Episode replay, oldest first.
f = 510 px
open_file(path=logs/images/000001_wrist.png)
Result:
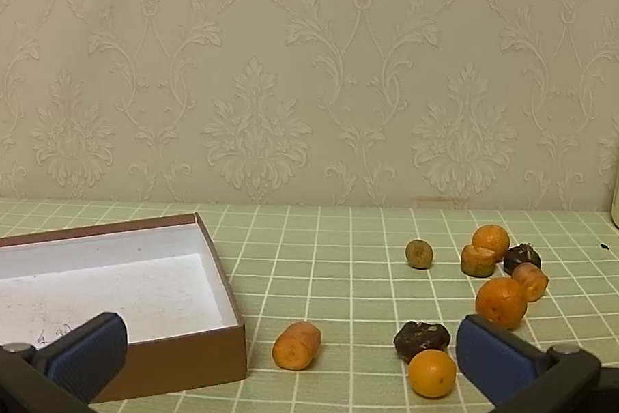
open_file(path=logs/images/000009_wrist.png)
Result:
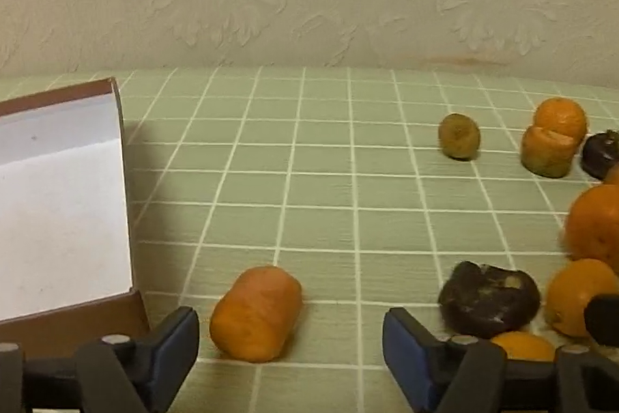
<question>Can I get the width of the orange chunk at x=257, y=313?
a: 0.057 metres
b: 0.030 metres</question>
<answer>b</answer>
